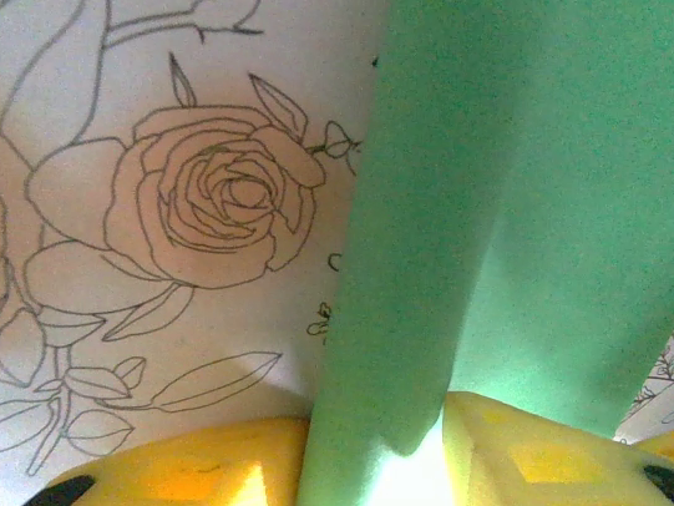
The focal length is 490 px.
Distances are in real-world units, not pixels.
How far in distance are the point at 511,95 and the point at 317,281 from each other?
0.04 metres

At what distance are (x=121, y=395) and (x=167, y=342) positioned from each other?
0.01 metres

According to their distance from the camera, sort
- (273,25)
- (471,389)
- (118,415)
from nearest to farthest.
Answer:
1. (273,25)
2. (118,415)
3. (471,389)

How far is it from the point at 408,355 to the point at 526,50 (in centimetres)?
4.9

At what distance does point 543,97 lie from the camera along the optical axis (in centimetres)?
7.0

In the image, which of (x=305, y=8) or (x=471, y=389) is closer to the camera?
(x=305, y=8)

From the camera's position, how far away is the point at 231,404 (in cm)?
8.2

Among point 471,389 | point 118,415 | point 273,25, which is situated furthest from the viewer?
point 471,389

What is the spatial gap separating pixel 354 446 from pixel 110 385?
0.04 metres

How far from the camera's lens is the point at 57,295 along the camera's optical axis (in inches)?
2.51

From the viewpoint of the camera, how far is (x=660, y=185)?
86mm

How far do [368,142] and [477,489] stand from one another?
2.02 inches

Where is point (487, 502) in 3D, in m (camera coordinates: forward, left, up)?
(0.064, -0.020, -0.033)

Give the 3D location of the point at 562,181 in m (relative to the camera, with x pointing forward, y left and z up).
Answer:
(0.079, -0.038, 0.012)

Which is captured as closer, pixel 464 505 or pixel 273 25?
pixel 273 25

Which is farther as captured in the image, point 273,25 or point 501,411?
point 501,411

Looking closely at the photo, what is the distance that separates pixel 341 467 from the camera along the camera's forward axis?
88 millimetres

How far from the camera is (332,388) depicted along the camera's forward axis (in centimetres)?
8.2

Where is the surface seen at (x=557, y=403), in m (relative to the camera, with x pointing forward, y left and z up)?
(0.110, -0.051, -0.035)

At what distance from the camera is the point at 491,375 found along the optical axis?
9.8cm

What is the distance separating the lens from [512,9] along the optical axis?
0.06 metres

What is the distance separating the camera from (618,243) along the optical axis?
0.09 meters

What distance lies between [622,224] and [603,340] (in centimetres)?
3.0
